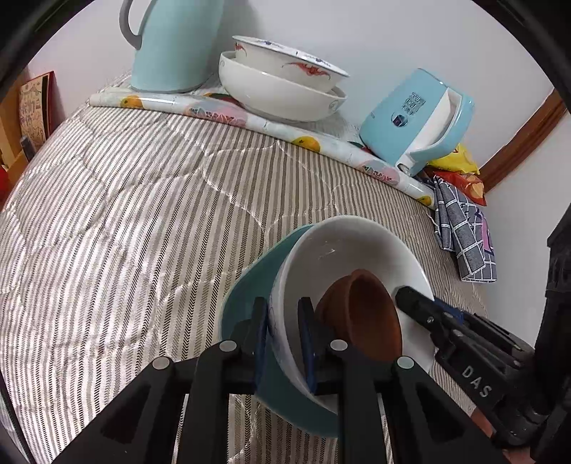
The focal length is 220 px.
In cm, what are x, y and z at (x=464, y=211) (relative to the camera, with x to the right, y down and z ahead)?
(36.7, -7.5, 32.4)

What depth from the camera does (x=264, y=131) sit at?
0.247 m

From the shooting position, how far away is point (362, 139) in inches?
14.39

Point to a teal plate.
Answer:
[246, 307]

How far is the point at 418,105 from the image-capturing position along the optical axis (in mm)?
245

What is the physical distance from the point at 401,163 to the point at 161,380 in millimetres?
405

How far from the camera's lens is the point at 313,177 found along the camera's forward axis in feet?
0.836

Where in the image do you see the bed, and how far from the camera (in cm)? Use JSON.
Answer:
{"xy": [125, 221], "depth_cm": 14.9}

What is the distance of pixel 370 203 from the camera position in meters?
0.279

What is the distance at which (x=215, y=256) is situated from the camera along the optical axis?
0.552 ft

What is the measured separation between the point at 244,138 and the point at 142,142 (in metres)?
0.124

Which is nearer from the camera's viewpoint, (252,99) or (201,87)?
(252,99)

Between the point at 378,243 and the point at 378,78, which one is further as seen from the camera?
the point at 378,78

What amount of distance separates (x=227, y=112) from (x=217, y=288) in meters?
0.208

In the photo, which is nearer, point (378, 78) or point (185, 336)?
point (185, 336)

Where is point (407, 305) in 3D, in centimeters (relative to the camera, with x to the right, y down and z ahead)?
(8.9, 4.0, 13.4)

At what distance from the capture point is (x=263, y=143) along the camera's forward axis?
0.250 metres

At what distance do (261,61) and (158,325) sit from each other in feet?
0.932

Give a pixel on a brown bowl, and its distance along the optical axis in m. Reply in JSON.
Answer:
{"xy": [368, 314], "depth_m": 0.130}

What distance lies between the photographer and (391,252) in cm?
14.2
